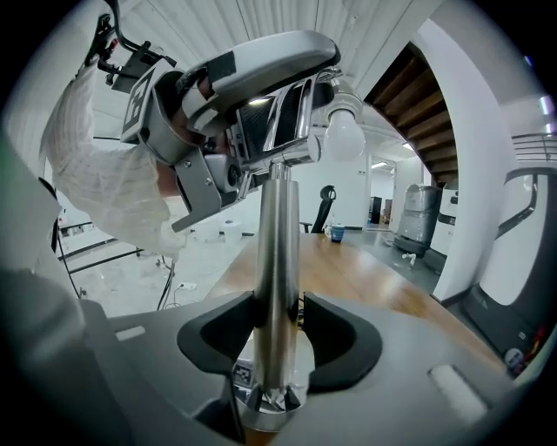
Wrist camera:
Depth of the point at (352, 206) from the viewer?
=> roughly 9.5 ft
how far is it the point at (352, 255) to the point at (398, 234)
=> roughly 6.6 ft
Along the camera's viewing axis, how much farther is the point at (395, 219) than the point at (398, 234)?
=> roughly 3.1 ft
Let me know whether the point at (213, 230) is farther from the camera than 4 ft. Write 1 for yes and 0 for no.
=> 1
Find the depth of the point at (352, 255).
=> roughly 1.8 ft
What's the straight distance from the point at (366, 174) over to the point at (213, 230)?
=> roughly 12.6 ft
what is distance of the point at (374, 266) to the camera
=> roughly 1.4 ft
